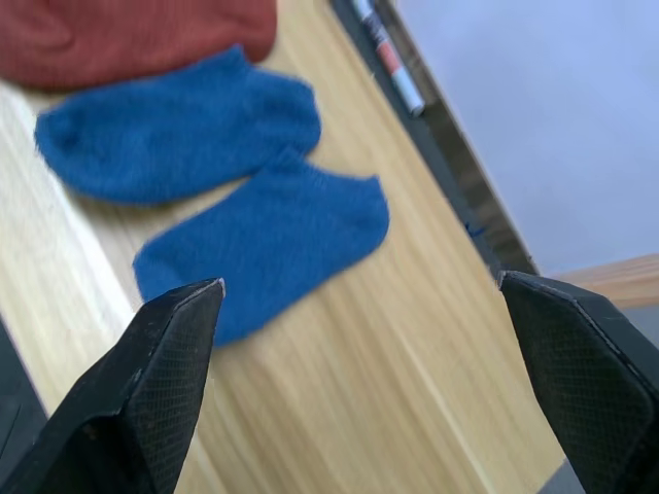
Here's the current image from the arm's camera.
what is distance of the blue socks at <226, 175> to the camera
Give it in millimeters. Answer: 251 millimeters
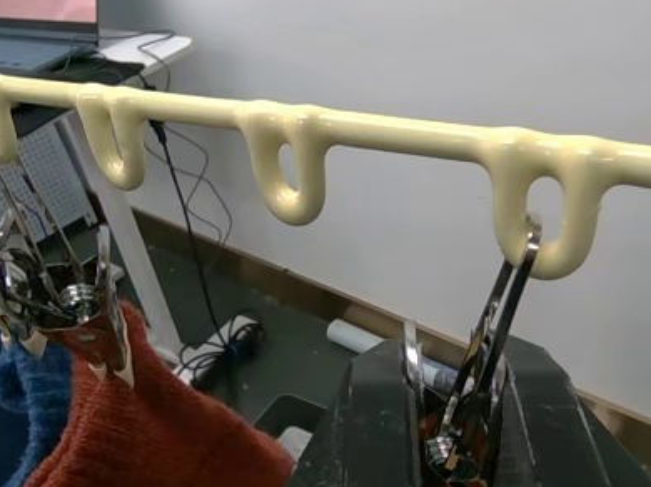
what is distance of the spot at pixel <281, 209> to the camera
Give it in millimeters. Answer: 114 millimeters
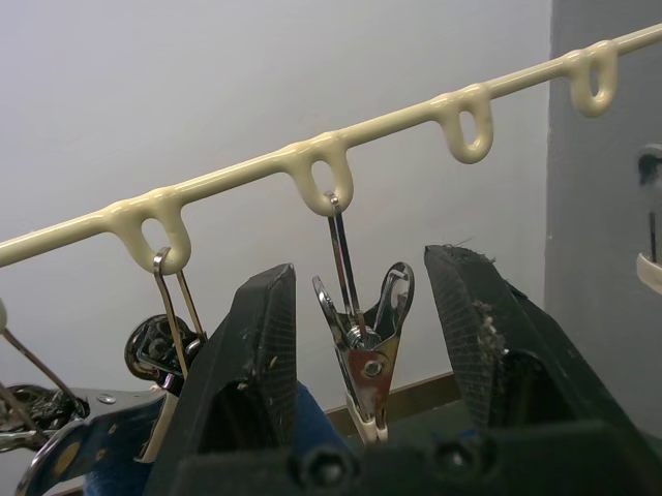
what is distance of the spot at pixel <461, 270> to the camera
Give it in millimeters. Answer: 85 millimeters
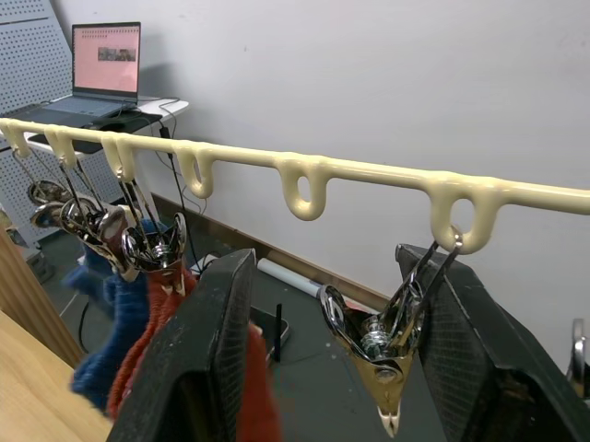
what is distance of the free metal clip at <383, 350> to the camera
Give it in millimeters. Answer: 87 millimeters
